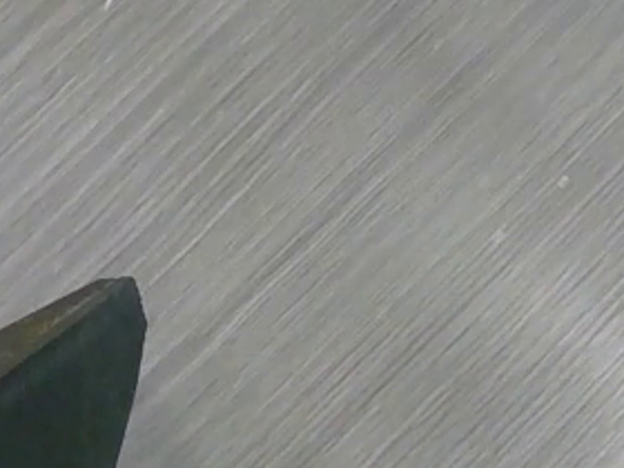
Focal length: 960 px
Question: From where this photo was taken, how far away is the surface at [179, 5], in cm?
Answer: 42.4

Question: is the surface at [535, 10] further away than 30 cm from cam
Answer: yes

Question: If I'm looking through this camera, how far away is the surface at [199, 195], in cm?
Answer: 41.1

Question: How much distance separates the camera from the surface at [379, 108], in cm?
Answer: 40.1

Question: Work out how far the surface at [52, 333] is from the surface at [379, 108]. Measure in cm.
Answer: 29.4

